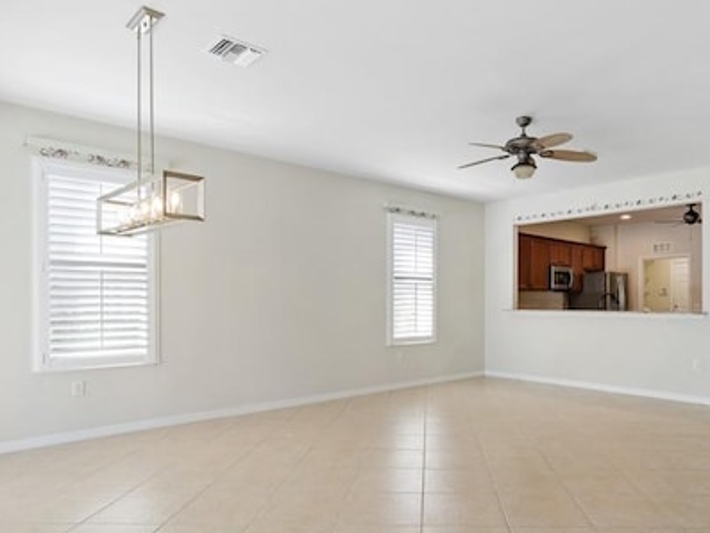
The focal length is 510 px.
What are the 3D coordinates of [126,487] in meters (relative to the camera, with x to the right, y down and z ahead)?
(-1.45, 1.44, 3.43)

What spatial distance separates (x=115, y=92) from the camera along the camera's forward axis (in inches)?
166

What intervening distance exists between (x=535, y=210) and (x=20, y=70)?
594cm

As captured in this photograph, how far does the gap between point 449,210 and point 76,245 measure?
4751 mm

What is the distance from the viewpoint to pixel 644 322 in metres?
5.99

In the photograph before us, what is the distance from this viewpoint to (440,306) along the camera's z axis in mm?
7328

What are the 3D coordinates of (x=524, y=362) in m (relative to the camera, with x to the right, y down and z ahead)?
(2.58, 1.45, 7.32)

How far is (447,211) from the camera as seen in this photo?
7.52m

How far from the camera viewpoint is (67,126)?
4.81 metres

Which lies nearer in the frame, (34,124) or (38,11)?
(38,11)

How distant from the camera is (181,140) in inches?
210

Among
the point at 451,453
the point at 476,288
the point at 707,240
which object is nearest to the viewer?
the point at 451,453

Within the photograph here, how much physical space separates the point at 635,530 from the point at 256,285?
4256 mm

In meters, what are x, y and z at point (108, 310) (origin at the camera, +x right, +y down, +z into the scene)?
(-2.12, 0.41, 4.81)

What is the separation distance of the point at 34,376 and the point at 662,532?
4.70 meters

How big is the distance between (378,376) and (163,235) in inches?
121

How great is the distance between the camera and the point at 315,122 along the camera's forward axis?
4.63 metres

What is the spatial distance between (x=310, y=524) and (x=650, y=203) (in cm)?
558

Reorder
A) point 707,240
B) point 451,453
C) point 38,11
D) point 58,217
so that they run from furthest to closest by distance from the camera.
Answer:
point 707,240
point 58,217
point 451,453
point 38,11

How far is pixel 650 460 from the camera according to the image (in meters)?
3.47

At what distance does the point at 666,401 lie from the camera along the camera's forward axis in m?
5.53

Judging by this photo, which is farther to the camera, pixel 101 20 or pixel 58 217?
pixel 58 217

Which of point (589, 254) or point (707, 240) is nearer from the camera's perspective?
point (707, 240)
